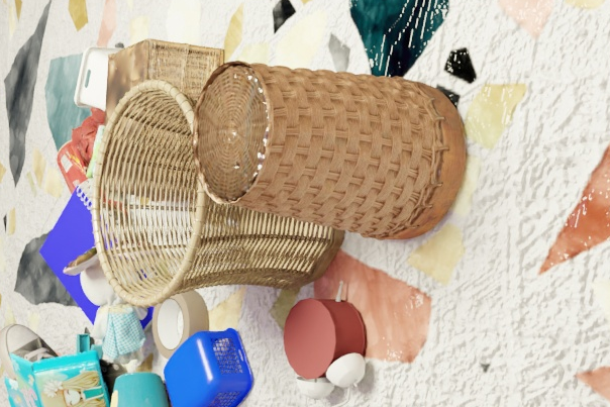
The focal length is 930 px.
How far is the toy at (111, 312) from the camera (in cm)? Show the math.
Edge pixels: (86, 251), (140, 364)
Real span ≈ 16.9 cm
Span in the image = √((140 − 86)² + (364 − 251)²) = 125 px
Depth = focal length × real span / span in the image = 930 × 16.9 / 125 = 125.7 cm
